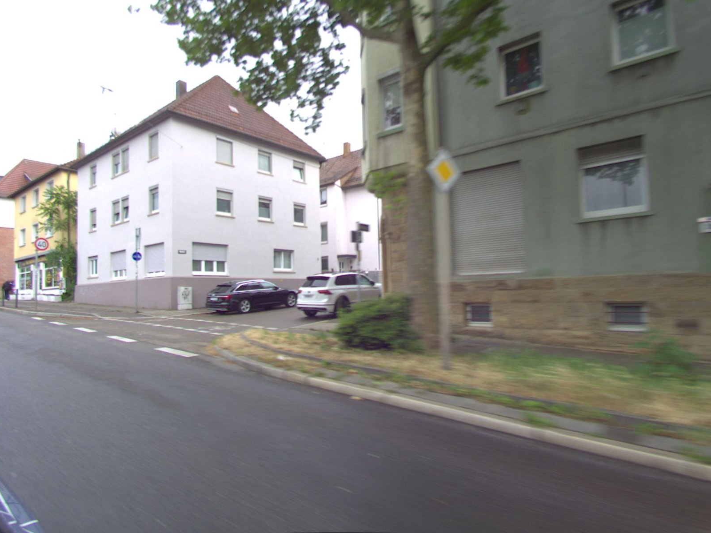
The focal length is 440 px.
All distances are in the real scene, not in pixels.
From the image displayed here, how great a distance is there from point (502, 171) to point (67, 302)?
30876 millimetres

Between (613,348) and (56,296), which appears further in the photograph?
(56,296)

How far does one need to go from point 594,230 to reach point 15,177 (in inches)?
2387

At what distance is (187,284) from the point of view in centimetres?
2180

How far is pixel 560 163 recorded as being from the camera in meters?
10.3

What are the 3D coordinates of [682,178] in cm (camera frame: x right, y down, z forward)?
(640, -168, 885)

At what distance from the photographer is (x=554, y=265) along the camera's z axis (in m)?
10.3

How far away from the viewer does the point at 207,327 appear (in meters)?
14.7

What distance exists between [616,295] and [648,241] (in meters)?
1.21

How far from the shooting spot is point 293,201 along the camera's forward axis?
27973 millimetres

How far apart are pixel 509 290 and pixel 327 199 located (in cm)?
2664

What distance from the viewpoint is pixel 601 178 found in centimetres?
1020

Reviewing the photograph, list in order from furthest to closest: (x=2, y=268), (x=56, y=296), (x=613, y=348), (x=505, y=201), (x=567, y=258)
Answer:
1. (x=2, y=268)
2. (x=56, y=296)
3. (x=505, y=201)
4. (x=567, y=258)
5. (x=613, y=348)

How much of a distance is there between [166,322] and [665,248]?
15.4m

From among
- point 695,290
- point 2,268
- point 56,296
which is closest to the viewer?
point 695,290

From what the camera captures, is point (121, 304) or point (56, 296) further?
point (56, 296)

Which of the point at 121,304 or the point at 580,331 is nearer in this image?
the point at 580,331

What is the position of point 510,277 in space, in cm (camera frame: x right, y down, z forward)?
(378, 27, 1091)

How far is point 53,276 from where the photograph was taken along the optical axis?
32712 mm

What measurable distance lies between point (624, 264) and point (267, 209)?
22.5 meters

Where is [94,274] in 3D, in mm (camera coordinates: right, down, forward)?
(-16739, 523, 28013)

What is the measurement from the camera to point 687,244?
28.8ft

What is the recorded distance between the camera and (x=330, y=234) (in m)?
35.9
